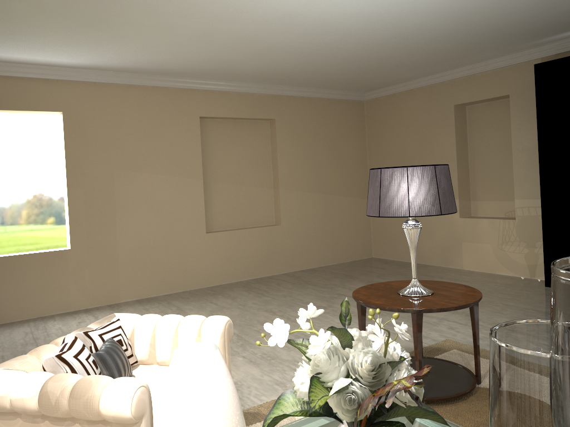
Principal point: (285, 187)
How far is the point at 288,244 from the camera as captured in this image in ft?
20.5

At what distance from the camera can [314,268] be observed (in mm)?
6433

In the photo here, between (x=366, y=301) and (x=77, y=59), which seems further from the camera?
(x=77, y=59)

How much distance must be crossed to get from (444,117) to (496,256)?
5.68 ft

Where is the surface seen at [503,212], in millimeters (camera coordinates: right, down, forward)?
(2484, 285, 5605)

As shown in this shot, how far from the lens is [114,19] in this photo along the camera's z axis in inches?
139

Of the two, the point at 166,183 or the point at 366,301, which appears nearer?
the point at 366,301

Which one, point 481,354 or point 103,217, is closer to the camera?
point 481,354

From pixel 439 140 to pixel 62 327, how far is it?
4549 mm

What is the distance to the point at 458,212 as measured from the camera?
5825 millimetres

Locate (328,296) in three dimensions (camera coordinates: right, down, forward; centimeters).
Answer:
(43, 107, 482)

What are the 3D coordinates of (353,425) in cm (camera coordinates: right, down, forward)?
(18, 64, 132)

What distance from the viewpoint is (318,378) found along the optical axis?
4.13 ft

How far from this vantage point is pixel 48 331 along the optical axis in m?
4.13

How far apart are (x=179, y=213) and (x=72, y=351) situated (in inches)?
144

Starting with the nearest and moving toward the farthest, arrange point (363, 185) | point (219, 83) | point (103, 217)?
point (103, 217) < point (219, 83) < point (363, 185)

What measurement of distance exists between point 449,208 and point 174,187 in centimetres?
358

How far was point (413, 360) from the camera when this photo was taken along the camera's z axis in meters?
2.89

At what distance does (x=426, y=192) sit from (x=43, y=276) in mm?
3814

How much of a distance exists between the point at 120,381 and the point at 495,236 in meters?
4.84

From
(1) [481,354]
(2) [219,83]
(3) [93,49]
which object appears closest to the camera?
(1) [481,354]

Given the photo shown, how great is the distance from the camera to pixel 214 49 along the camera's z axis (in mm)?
4416

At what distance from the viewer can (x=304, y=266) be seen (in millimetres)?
6377
